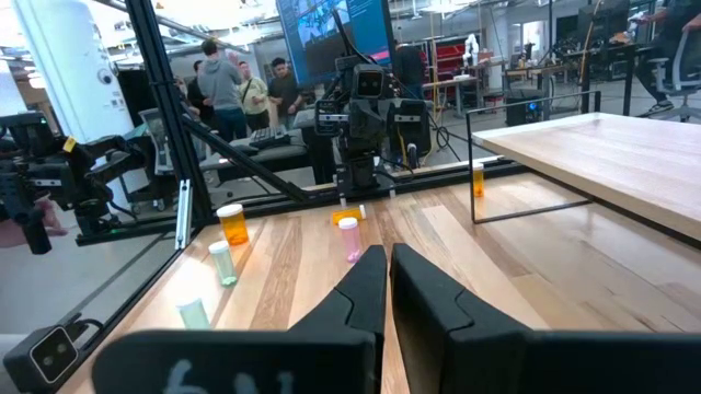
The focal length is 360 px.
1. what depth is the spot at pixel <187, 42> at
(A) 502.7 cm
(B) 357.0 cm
B
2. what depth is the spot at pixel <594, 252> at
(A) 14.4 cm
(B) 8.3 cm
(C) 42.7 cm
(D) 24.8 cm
C
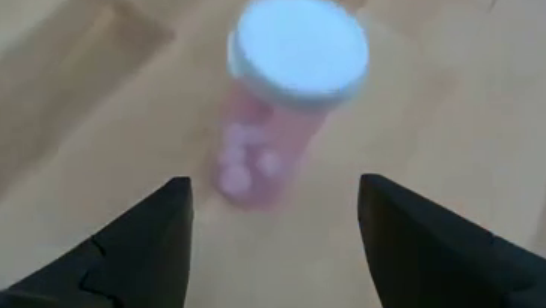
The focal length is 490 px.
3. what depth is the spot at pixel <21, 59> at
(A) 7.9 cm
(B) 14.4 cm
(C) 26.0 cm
B
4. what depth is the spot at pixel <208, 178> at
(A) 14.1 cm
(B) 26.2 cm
A
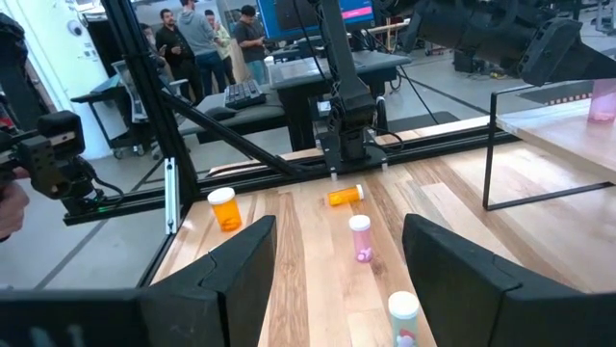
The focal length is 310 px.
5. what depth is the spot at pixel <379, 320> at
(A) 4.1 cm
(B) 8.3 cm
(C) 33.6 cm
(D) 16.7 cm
C
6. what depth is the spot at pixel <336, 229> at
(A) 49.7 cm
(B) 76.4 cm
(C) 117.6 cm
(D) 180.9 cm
A
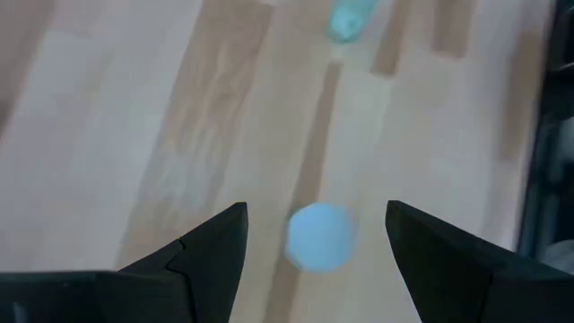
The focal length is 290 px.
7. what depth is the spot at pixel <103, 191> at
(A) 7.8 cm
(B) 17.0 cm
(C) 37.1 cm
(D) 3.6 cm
B
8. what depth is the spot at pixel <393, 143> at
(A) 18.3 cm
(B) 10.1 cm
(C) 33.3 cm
A
